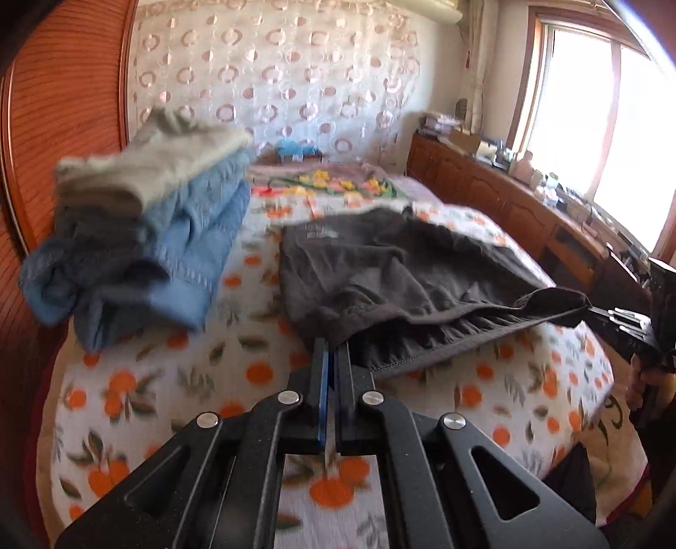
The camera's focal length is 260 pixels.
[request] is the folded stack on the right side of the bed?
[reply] No, the folded stack is on the left side of the bed.
[request] Is the point at column 177, row 420 at less than 10 cm from the camera? Return a boolean.
[reply] false
[request] Does the bed seen at column 169, row 380 appear deeper in the image than the pants seen at column 380, row 270? Return a boolean.
[reply] false
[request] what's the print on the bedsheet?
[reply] orange fruits with green leaves
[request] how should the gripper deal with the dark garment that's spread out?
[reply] Pinch it by the near edge and keep the fabric taut so it doesn't bunch up while folding.
[request] I need to know if the point at column 309, row 226 is closer than 24 cm to the camera. Return a boolean.
[reply] false
[request] Distance from camera to the point at column 524, row 381: does it exceed 9 cm? Return a boolean.
[reply] true
